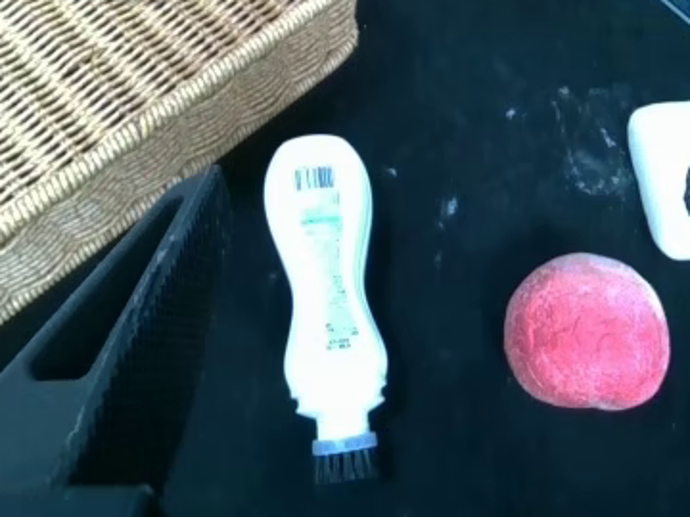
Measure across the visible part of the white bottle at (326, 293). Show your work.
Physical size ≈ 14.6 cm
Edges: (312, 136), (344, 479)
Size in pixels = sqrt((344 - 312)^2 + (479 - 136)^2) = 344 px
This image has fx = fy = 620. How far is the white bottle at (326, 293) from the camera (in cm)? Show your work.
Distance from the camera = focal length * physical size / size in pixels = 620 * 14.6 / 344 = 26.3 cm
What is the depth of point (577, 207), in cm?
33.0
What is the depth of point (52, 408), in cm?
7.0
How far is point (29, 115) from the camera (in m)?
0.297
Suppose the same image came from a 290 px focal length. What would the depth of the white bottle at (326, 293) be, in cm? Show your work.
Distance from the camera = focal length * physical size / size in pixels = 290 * 14.6 / 344 = 12.3 cm
